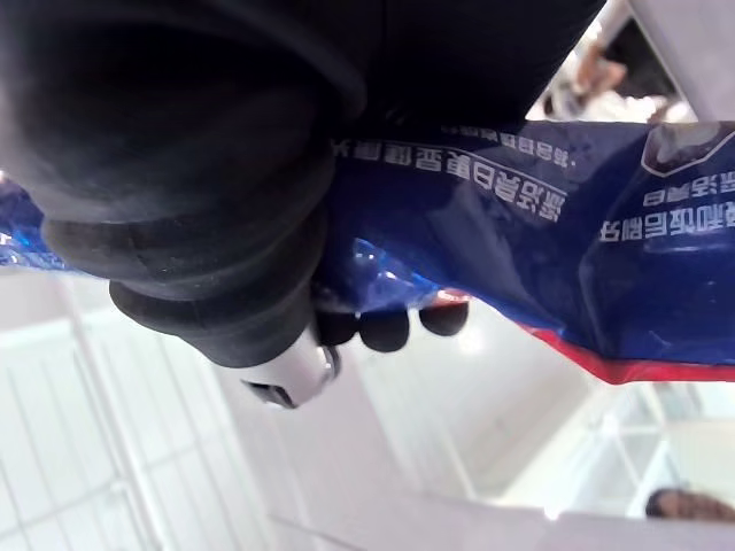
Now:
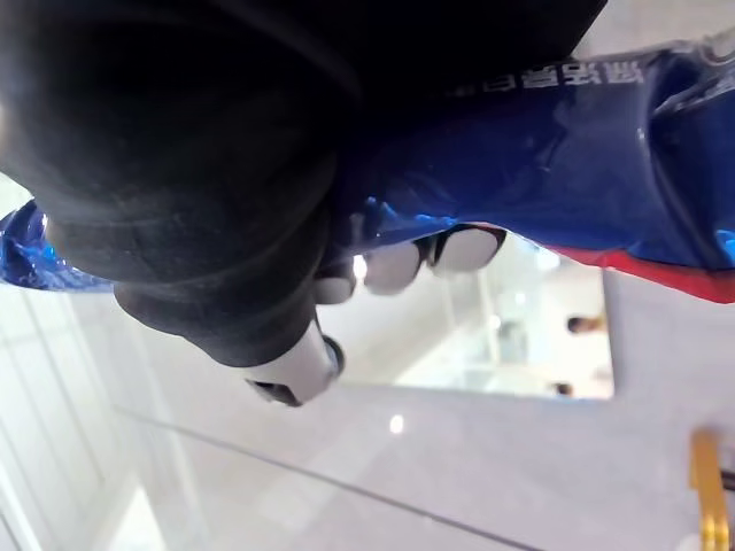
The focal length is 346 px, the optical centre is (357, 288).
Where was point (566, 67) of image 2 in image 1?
moved
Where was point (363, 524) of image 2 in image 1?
out of view
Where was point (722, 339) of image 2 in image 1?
out of view
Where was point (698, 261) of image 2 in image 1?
on the gripper
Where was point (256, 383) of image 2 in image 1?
on the gripper
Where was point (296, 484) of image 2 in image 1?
out of view
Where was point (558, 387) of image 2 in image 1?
out of view
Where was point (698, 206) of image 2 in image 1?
on the gripper
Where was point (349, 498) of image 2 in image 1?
out of view
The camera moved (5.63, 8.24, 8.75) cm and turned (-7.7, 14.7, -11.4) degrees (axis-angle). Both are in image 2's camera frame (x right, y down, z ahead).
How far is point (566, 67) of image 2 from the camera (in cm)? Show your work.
Same point in image 1: it moved, so can't triangulate
Depth ~ 7.1 cm
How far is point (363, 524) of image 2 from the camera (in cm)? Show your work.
Same point in image 1: out of view, so can't triangulate
Depth ~ 60.0 cm
